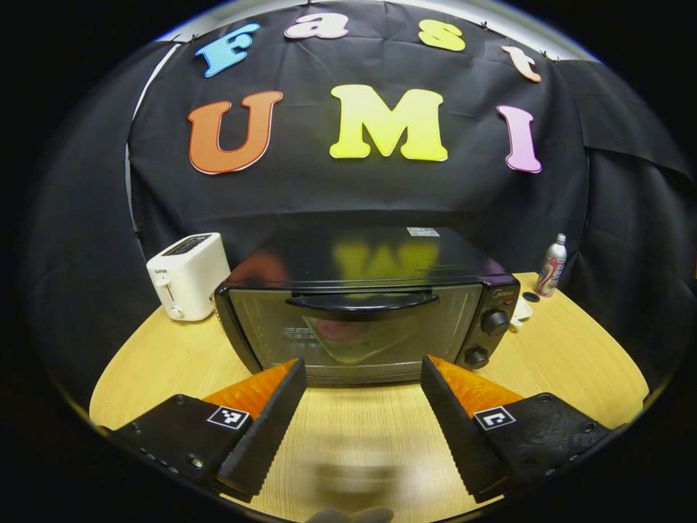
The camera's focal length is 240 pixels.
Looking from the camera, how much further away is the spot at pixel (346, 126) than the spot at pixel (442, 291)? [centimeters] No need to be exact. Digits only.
32
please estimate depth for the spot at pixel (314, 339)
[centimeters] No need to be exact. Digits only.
22
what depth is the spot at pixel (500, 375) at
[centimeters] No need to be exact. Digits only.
25
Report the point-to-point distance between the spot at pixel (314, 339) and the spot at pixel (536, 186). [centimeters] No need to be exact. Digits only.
83
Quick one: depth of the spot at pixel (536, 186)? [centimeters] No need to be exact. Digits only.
55
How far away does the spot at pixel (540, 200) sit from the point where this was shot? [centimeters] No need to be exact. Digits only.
57
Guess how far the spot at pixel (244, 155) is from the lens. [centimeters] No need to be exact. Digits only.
53
